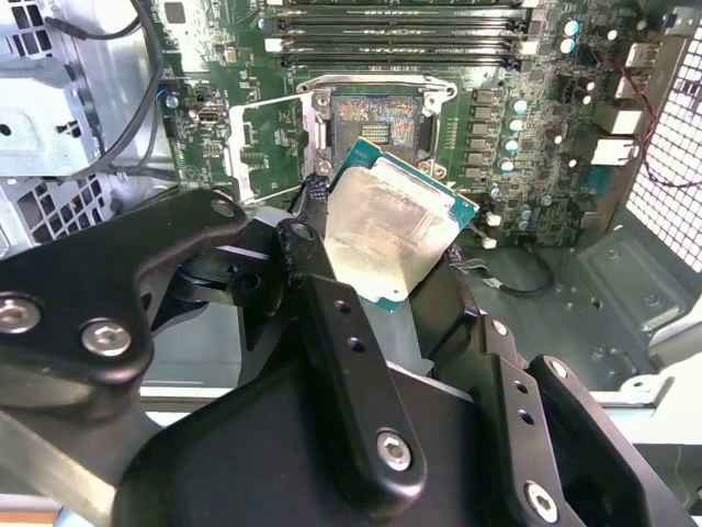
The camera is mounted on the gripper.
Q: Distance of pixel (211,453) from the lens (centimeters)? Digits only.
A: 6
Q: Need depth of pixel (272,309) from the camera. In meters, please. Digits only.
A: 0.11
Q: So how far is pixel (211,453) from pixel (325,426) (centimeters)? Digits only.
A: 2
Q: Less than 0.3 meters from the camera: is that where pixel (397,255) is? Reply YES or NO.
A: YES
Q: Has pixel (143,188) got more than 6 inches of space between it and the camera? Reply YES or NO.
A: YES
